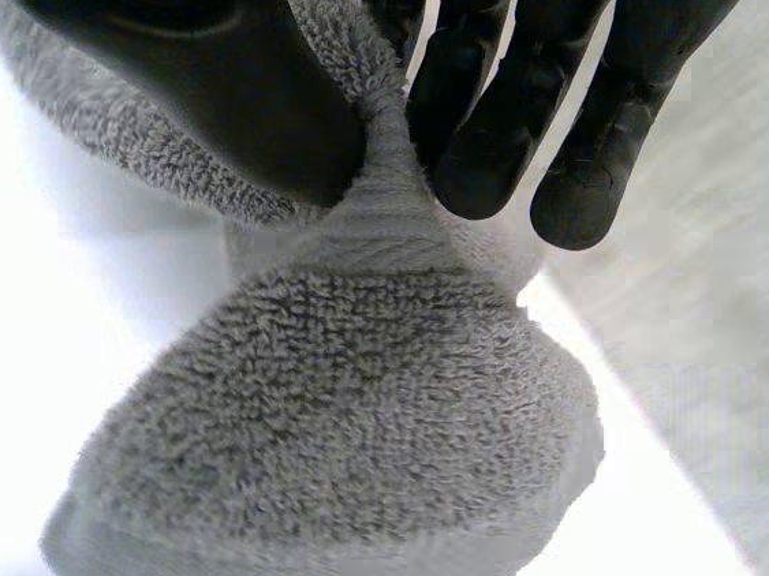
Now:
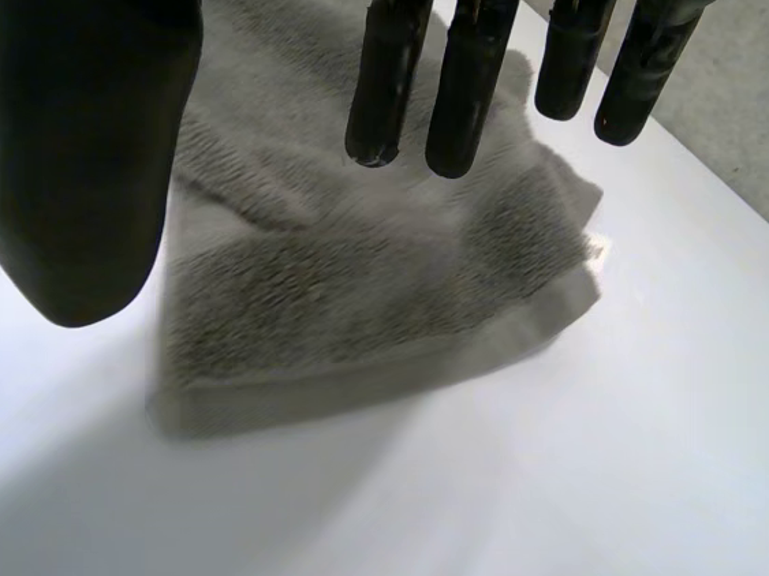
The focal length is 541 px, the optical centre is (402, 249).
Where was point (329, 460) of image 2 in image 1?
out of view
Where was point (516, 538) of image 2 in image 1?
out of view
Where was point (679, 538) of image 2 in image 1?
out of view
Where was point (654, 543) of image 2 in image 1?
out of view
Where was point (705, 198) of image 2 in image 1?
[611, 467]
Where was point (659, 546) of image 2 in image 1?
out of view
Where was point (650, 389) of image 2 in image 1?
out of view
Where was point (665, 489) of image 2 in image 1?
out of view
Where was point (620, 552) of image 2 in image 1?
out of view
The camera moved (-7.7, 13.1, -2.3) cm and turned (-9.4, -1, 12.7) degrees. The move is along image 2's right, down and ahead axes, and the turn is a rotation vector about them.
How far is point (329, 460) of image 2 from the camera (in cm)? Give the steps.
In image 1: out of view, so can't triangulate
Estimated depth ≈ 19.2 cm
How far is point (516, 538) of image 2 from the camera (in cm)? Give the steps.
In image 1: out of view, so can't triangulate
Estimated depth ≈ 20.9 cm
